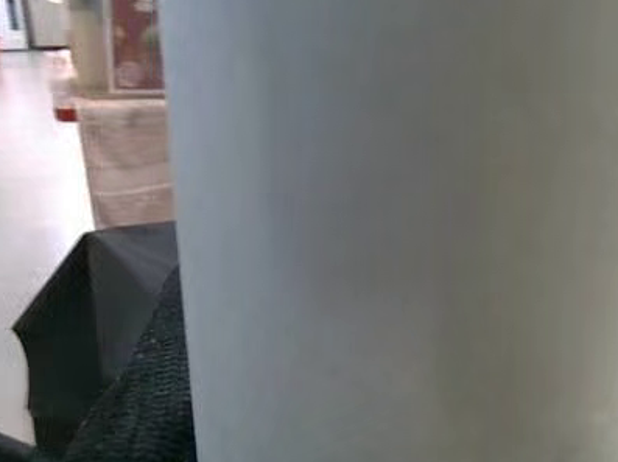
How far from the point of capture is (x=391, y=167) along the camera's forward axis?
62 mm

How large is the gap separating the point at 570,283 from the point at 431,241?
0.01 metres

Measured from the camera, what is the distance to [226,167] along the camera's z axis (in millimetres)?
67

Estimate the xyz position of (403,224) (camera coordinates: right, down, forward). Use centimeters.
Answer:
(1.0, -0.1, 6.3)

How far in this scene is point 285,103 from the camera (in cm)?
6.3

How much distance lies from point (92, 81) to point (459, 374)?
86.9cm

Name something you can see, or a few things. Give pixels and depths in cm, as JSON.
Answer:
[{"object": "leg", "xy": [427, 252], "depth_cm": 6.3}]

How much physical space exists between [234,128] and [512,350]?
3.7cm

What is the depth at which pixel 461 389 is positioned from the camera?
65 millimetres

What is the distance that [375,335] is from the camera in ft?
0.21

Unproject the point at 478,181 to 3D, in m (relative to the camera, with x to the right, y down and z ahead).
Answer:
(0.016, -0.005, 0.061)

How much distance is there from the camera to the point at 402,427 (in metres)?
0.07

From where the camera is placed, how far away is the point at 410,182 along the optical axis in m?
0.06

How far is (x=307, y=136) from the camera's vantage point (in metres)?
0.06
